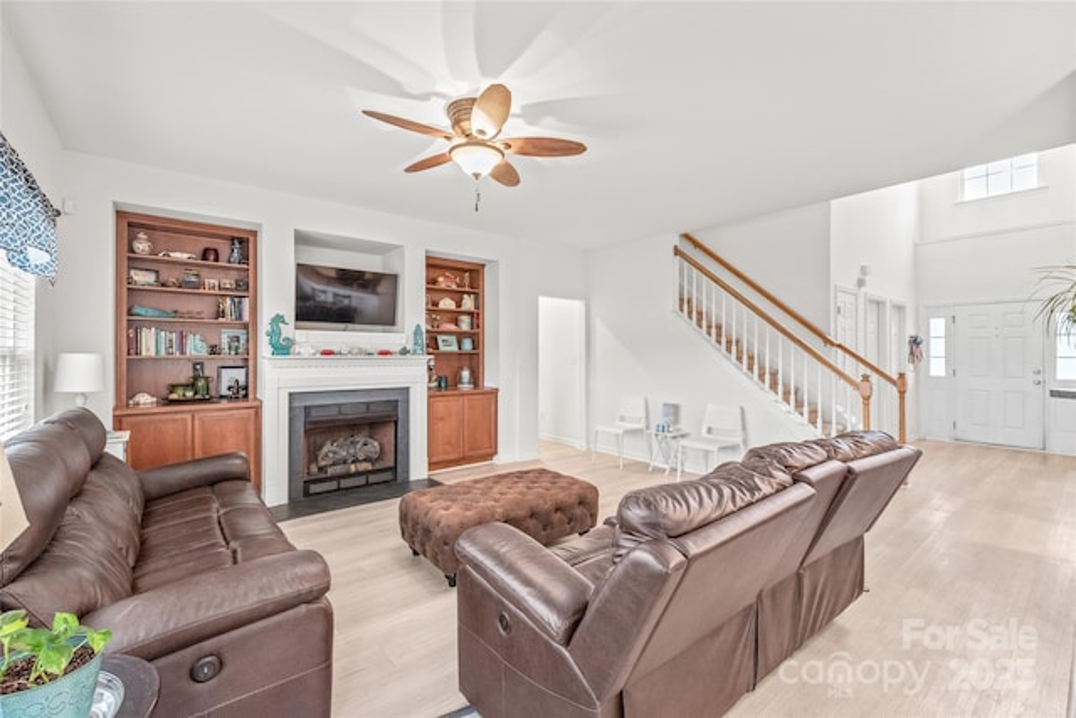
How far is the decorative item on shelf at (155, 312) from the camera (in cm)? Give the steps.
Endpoints: (129, 309), (175, 316)
Real span: about 38.0 cm
Span in pixels = sqrt((175 - 129)^2 + (316 - 309)^2) = 47 px
Focal length: about 480 px
Distance = focal length * real span / span in pixels = 480 * 38.0 / 47 = 388.1 cm
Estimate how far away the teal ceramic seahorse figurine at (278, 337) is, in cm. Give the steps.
Endpoints: (274, 314), (288, 356)
Real span: about 38.6 cm
Span in pixels = sqrt((288 - 274)^2 + (356 - 314)^2) = 44 px
Distance = focal length * real span / span in pixels = 480 * 38.6 / 44 = 421.1 cm
